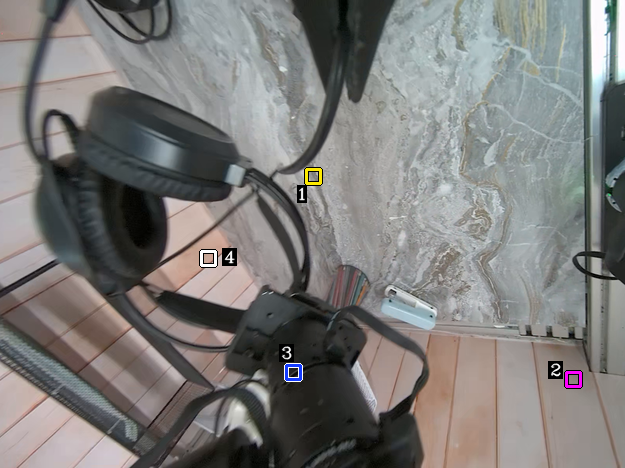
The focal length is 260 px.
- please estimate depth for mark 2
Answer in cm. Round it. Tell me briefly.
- It's roughly 38 cm from the lens.
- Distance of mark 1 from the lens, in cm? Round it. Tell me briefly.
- 47 cm or so.
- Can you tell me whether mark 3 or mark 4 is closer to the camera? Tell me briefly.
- That's mark 3.
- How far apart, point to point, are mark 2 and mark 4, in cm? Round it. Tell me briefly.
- I get 80 cm.
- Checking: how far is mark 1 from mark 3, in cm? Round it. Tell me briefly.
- About 36 cm.
